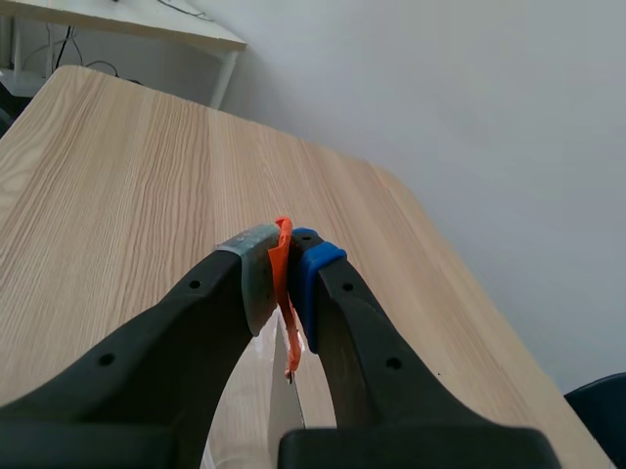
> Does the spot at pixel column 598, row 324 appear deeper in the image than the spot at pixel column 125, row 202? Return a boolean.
true
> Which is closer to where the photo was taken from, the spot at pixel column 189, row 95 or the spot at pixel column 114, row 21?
The spot at pixel column 114, row 21 is closest.
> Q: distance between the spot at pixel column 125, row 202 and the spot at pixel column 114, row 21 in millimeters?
It's about 595 mm.
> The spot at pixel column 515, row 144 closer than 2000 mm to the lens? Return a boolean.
true
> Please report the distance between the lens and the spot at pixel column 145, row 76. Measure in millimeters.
Around 1250 mm.
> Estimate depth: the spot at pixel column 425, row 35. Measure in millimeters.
Close to 884 mm.
